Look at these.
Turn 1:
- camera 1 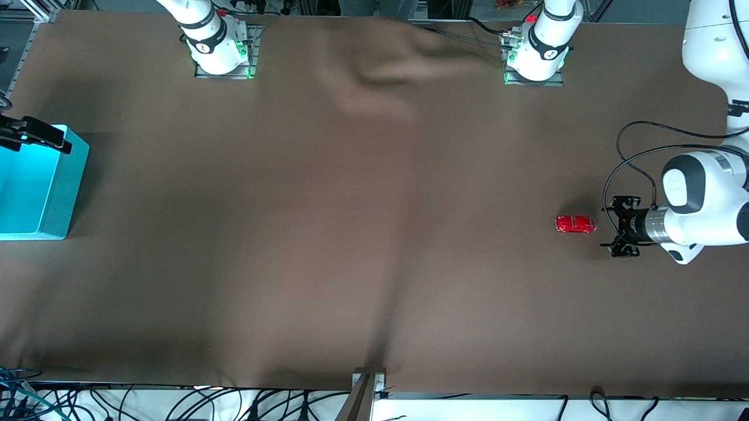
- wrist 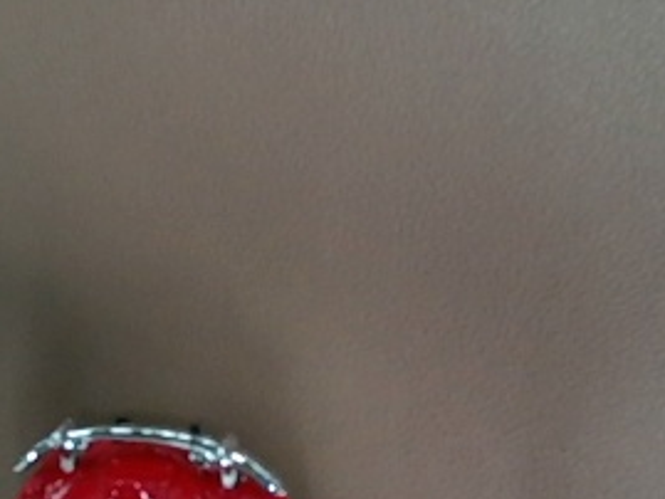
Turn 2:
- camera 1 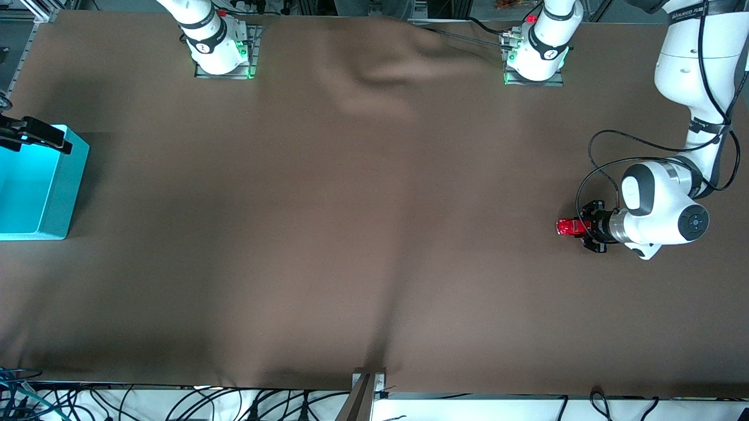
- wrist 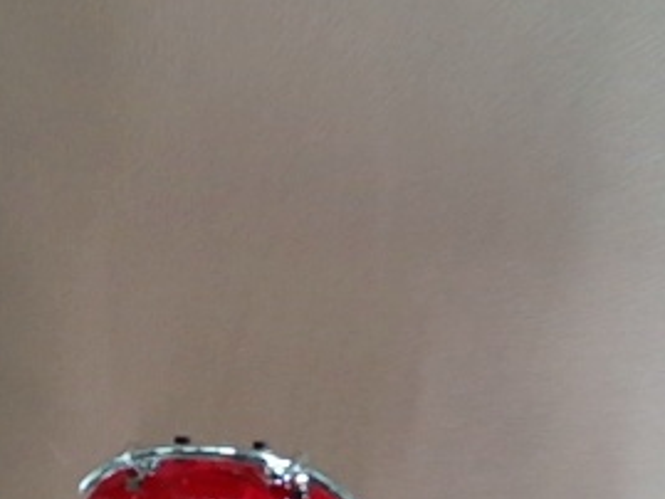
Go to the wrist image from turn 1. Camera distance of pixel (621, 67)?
Approx. 131 millimeters
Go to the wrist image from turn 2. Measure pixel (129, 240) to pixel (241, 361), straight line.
Approx. 34 millimeters
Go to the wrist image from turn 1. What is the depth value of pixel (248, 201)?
Approx. 141 millimeters
